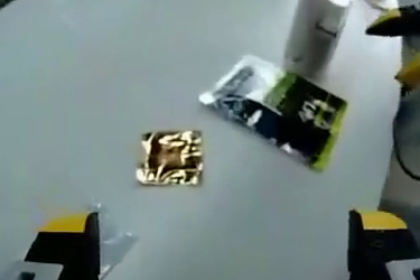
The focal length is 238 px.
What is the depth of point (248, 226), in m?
0.189
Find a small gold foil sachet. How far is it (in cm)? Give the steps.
Position in the image: (169, 158)
Endpoints: (145, 157), (202, 157)
Size in the image = 202 - 145 = 57 px
Physical size ≈ 5.8 cm
Distance = focal length * physical size / size in the image = 238 * 5.8 / 57 = 24.2 cm
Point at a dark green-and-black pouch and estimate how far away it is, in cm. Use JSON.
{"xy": [279, 110], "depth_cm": 27.2}
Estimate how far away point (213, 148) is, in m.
0.240
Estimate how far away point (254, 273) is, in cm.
16.1
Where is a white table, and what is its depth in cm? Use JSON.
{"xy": [57, 94], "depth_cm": 28.1}
